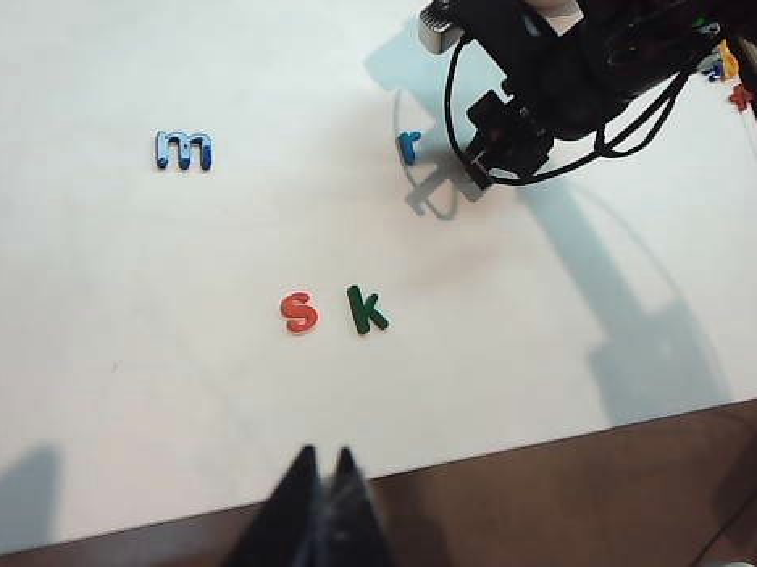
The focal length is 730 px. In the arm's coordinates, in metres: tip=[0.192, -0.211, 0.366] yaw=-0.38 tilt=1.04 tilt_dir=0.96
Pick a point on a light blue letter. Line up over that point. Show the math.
Light blue letter: at (407, 147)
Where the gripper would land: (118, 542)
Gap right in the image: about 0.149 m
Gap up in the image: about 0.263 m
Image right, in the arm's axes = (cos(yaw), sin(yaw)) = (cos(-0.38), sin(-0.38)) = (0.929, -0.371)
Image up, in the arm's axes = (-sin(yaw), cos(yaw)) = (0.371, 0.929)
Move = gap right * image right + gap up * image up = 0.149 * (0.929, -0.371) + 0.263 * (0.371, 0.929) = (0.236, 0.189) m
Target = tip + move = (0.192, -0.211) + (0.236, 0.189) = (0.428, -0.022) m
Length of the move = sqrt(0.236^2 + 0.189^2) = 0.302 m
Lined up before the move (within 0.02 m)? 0.302 >= 0.02, so no
